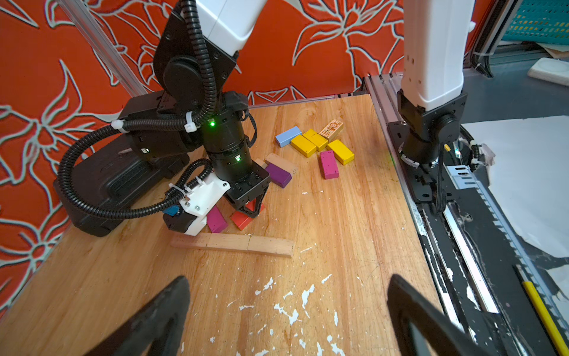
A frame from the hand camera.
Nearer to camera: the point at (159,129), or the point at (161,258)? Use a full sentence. In the depth comparison of the point at (159,129) and the point at (161,258), the closer one is the point at (159,129).
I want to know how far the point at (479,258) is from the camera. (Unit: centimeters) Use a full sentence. The depth at the point at (479,258) is 28.7 cm.
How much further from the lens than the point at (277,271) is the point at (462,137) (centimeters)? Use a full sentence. From the viewpoint, the point at (462,137) is farther than the point at (277,271) by approximately 9.3 cm.
